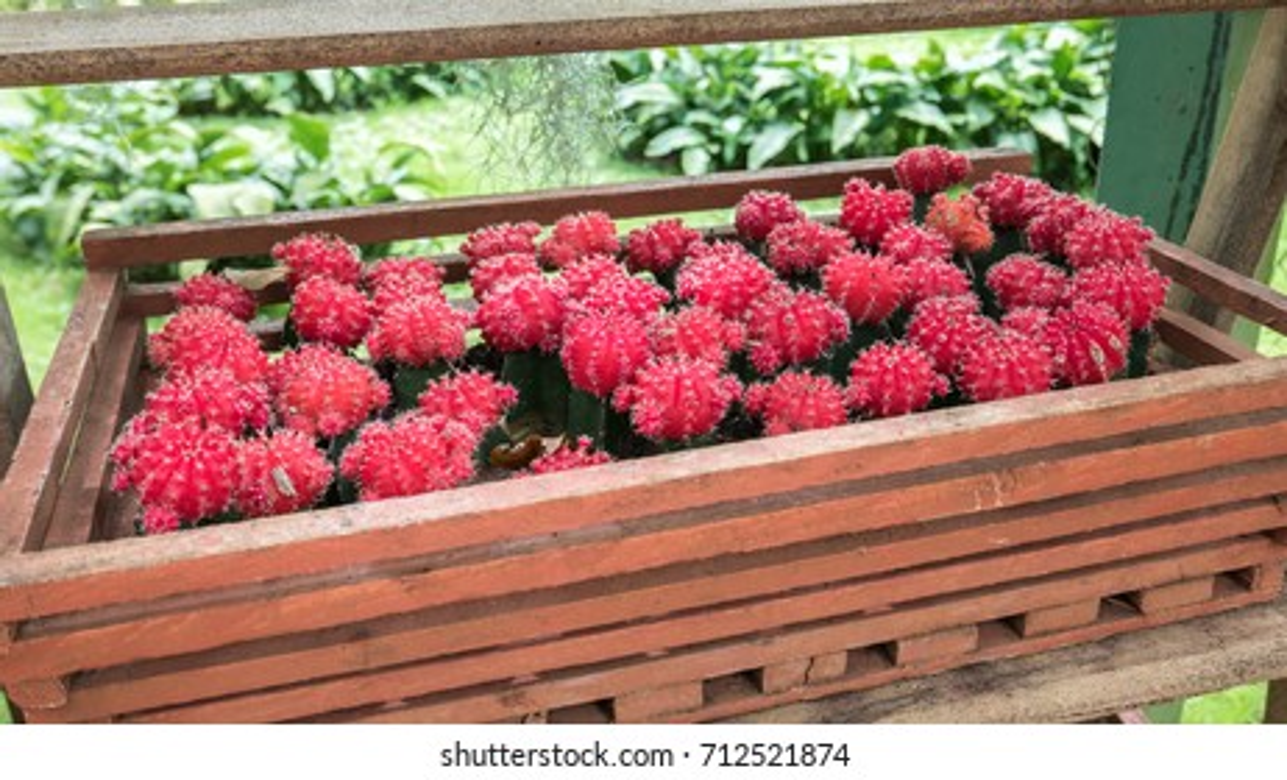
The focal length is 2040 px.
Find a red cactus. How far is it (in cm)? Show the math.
Pixel: (410, 455)
Edge pixels: (341, 469), (477, 444)
Size in pixels = √((477 - 341)² + (469 - 444)²) = 138 px
Actual size ≈ 6.0 cm
Distance from the camera = focal length × actual size / size in pixels = 2040 × 6.0 / 138 = 88.7 cm
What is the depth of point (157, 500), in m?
0.860
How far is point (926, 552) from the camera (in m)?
0.910
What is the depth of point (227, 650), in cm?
84.1
